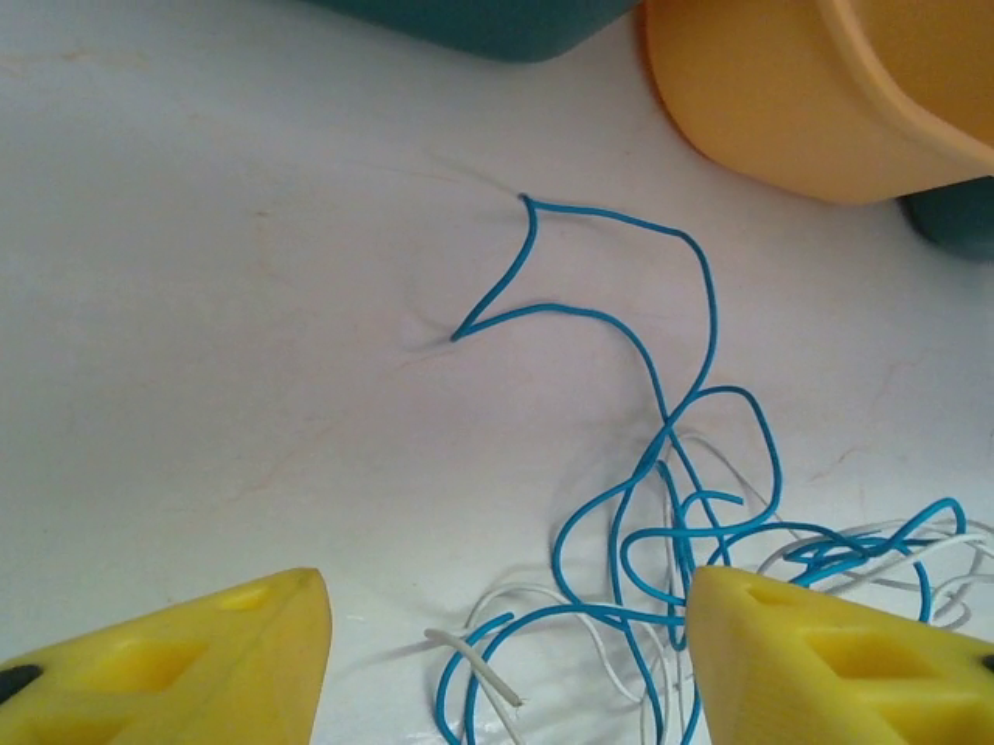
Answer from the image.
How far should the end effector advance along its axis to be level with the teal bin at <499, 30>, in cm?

Approx. 9.4 cm.

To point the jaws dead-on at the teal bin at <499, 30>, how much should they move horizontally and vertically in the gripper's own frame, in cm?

0.2 cm to the left; 8.3 cm up.

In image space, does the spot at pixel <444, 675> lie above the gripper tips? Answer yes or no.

No.

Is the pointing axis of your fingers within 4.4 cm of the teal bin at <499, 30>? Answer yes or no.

No.

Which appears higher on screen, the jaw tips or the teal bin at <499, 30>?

The teal bin at <499, 30>.

